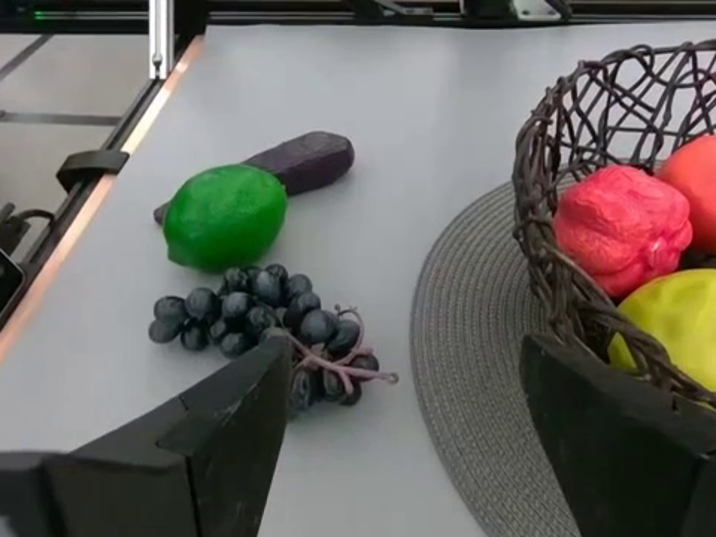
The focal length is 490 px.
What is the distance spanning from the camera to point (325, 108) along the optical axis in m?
0.464

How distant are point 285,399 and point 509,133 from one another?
39.1 centimetres

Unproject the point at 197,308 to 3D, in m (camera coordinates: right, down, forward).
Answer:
(-0.092, 0.023, 0.277)

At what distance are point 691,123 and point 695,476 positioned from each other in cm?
37.3

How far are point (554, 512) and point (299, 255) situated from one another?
8.66 inches

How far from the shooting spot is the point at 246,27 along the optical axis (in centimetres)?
57.9

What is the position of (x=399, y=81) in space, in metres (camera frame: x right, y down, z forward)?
(0.042, -0.191, 0.490)

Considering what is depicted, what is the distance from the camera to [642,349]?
169mm

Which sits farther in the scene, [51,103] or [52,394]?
[51,103]

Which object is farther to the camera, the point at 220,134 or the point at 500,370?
the point at 220,134

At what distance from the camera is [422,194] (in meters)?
0.382

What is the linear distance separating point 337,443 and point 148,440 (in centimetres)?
21.3

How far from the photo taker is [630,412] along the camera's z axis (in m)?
0.069

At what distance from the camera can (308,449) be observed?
25.8cm

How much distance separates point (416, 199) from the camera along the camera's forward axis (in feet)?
1.247

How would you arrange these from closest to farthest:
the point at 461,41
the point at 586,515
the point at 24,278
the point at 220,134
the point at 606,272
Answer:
1. the point at 586,515
2. the point at 606,272
3. the point at 24,278
4. the point at 220,134
5. the point at 461,41

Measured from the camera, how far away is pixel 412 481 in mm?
246

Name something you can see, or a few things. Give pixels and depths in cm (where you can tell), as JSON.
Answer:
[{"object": "basket", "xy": [581, 120]}, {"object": "grapes", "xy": [236, 306], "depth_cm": 27.0}]
